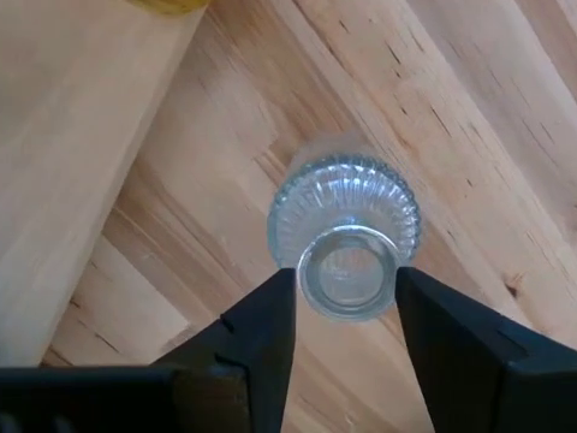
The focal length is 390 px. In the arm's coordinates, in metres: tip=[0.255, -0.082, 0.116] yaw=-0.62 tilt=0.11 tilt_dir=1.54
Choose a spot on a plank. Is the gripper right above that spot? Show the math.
Plank: pixel (36, 134)
Spot straight below the gripper: (355, 282)
Offset right in the image ≈ -0.148 m
Offset up in the image ≈ 0.035 m
Image right, in the arm's axes = (cos(yaw), sin(yaw)) = (cos(-0.62), sin(-0.62)) = (0.814, -0.581)
Image up, in the arm's axes = (-sin(yaw), cos(yaw)) = (0.581, 0.814)
Move = offset right × image right + offset up × image up = -0.148 × (0.814, -0.581) + 0.035 × (0.581, 0.814) = (-0.100, 0.114) m
Goal = tip + move = (0.255, -0.082) + (-0.100, 0.114) = (0.155, 0.032) m
Distance to move = √((-0.100)² + 0.114²) = 0.152 m
Lined up (within 0.02 m)? 0.152 ≥ 0.02, so no
